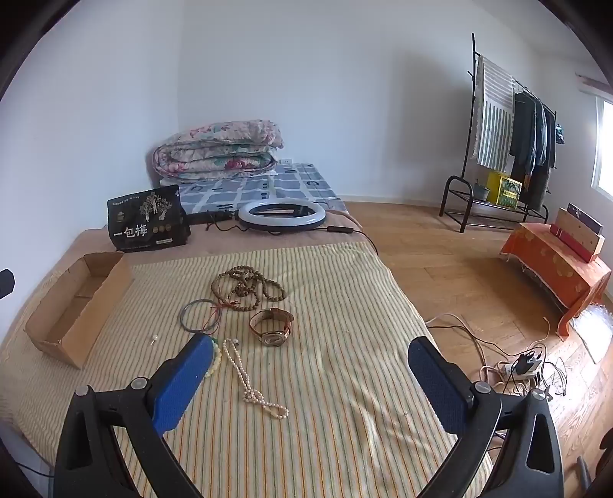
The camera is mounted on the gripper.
camera to the striped bed cover at (x=345, y=344) distance pls
Reply in plain English.
Answer:
The striped bed cover at (x=345, y=344) sits about 31.7 cm away.
Find the real distance, not the image one, between the striped bed cover at (x=345, y=344) and point (x=330, y=251). Reply in plain English.
Answer:
Estimated: 24.9 cm.
distance from camera to point (x=418, y=233)? Reply in plain English.
Answer:
That's 143.1 cm.
Which one is less deep in the scene, point (x=298, y=384) or point (x=467, y=251)? Reply in plain English.
Answer:
Pretty sure it's point (x=298, y=384).
